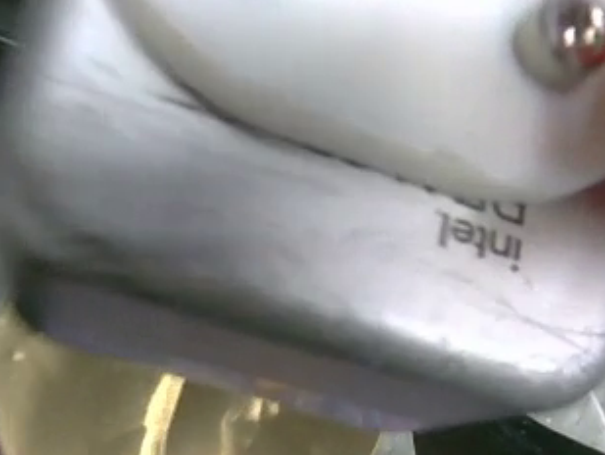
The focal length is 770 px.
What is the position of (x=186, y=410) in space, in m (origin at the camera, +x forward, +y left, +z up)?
(0.154, 0.024, -0.038)

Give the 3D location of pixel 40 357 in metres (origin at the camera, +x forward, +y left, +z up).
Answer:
(0.146, 0.052, -0.026)

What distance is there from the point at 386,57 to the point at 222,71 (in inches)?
0.42

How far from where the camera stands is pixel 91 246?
0.049 metres

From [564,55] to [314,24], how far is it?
0.053ft

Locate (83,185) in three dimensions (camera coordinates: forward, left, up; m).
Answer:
(0.049, 0.014, 0.003)

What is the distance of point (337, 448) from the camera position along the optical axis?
158 mm

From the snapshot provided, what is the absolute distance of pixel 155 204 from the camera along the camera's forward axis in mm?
50

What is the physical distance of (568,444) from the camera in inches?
4.06

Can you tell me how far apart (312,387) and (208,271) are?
1.9cm

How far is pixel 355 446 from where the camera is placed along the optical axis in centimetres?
15.8

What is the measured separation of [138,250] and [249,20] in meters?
0.016

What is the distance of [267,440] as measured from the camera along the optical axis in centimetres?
15.6

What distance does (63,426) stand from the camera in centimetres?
14.9

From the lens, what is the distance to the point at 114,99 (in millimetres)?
50

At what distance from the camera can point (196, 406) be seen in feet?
0.507
